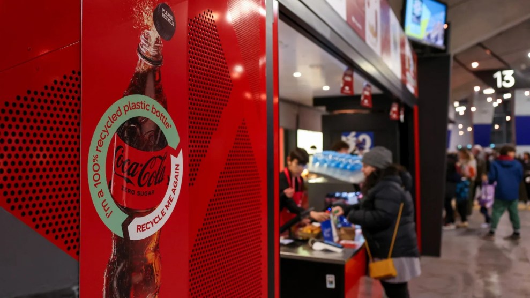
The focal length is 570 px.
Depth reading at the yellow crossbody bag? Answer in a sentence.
In camera coordinates, the yellow crossbody bag has a depth of 16.3 ft.
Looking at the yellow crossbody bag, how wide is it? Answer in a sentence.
The estimated width of the yellow crossbody bag is 0.8 ft.
